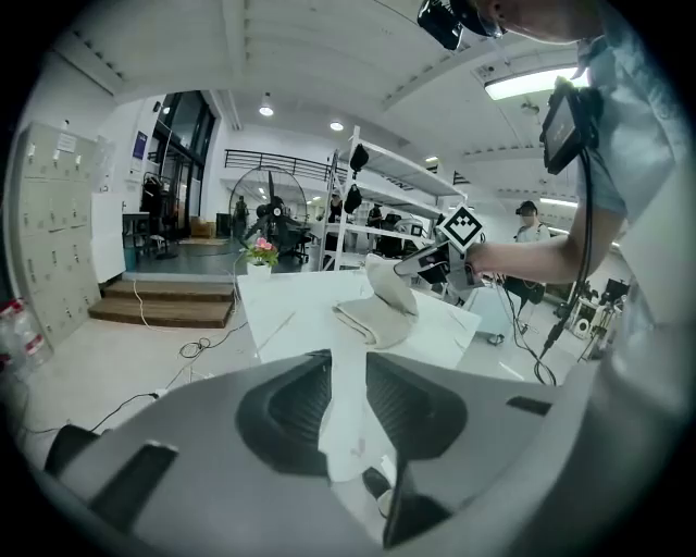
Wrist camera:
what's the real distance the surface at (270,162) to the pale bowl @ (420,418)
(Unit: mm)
No pale bowl in view, so I can't say.

Give a pixel on the towel, and its distance along the optical axis in mm.
(370,319), 414 mm

Which is nearer to us in this shot, the surface at (439,132) or the surface at (434,373)?
the surface at (434,373)

In this picture, how far from the camera is the surface at (401,134)? (Unit: mm)
I'd say 2025 mm.

